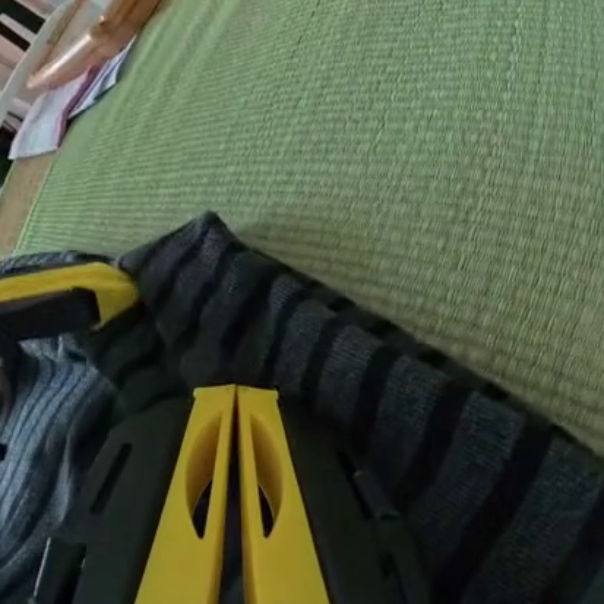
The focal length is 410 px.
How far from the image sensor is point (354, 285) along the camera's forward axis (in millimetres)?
304

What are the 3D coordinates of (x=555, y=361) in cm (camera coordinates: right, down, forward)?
(14.6, 2.6, 21.5)

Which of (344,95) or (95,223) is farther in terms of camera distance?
(95,223)

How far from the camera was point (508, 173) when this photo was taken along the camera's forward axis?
27.0 cm

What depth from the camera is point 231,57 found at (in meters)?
0.525

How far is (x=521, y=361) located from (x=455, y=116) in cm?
19.5

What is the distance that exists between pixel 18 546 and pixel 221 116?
0.573 metres

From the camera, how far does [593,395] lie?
0.646ft

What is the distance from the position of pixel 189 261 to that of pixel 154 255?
4.1cm

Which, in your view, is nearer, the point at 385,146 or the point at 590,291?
the point at 590,291

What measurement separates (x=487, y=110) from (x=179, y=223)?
0.325 meters

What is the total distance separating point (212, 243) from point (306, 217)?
0.273 ft

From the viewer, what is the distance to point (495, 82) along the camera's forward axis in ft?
0.977

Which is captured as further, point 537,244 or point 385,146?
point 385,146

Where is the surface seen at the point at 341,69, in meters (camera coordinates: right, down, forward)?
(0.045, -0.234, 0.394)

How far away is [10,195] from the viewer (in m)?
0.985

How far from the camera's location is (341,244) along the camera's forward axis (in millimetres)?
324

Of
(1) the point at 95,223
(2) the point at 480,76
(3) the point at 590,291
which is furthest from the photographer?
(1) the point at 95,223

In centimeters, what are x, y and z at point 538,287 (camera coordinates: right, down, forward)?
(14.3, -1.5, 23.5)

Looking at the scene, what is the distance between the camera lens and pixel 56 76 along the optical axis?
929mm

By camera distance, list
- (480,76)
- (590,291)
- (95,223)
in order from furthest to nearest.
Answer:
(95,223), (480,76), (590,291)

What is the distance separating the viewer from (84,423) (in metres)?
0.325

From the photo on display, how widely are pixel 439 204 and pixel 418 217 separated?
0.017m
